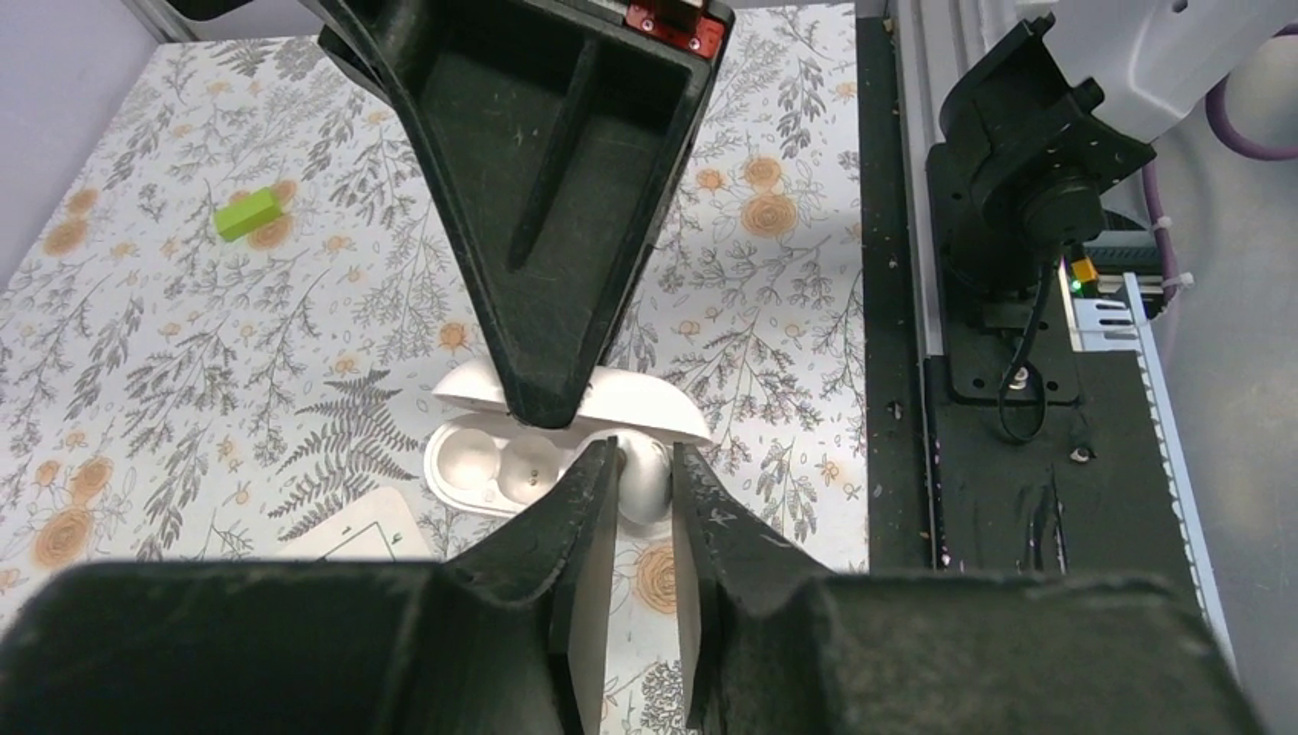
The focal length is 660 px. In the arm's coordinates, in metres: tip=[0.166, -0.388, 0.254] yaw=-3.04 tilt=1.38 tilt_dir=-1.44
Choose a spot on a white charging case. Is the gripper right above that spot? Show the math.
White charging case: pixel (498, 460)
Spot straight below the gripper: (642, 457)
Gap right in the picture ≈ -0.036 m
Gap up in the picture ≈ 0.003 m
Picture right, in the arm's axes = (cos(yaw), sin(yaw)) = (cos(-3.04), sin(-3.04)) = (-0.995, -0.101)
Picture up, in the arm's axes = (-sin(yaw), cos(yaw)) = (0.101, -0.995)
Move = gap right × picture right + gap up × picture up = -0.036 × (-0.995, -0.101) + 0.003 × (0.101, -0.995) = (0.036, 0.001) m
Target = tip + move = (0.166, -0.388) + (0.036, 0.001) = (0.202, -0.387) m
Distance to move = √(0.036² + 0.001²) = 0.036 m
Lined up (within 0.02 m)? 0.036 ≥ 0.02, so no
